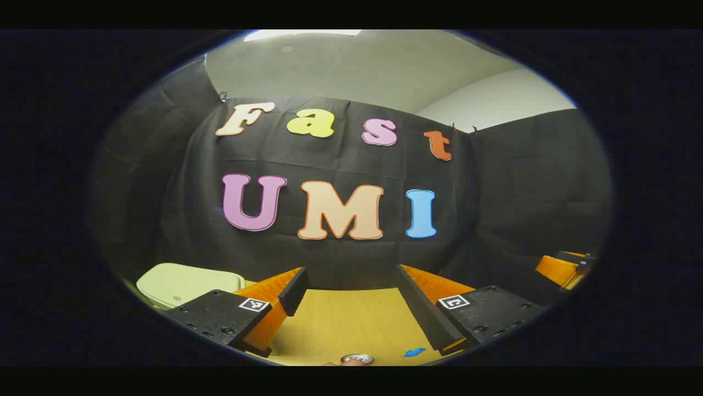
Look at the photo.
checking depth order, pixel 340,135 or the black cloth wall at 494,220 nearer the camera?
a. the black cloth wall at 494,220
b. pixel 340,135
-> a
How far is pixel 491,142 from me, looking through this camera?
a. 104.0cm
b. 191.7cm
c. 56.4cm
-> c
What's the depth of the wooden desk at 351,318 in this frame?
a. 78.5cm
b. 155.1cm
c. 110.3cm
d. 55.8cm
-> d
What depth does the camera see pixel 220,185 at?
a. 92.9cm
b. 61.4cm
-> b
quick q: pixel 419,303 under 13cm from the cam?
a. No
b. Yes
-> b
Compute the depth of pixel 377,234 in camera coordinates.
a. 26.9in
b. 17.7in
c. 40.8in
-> a
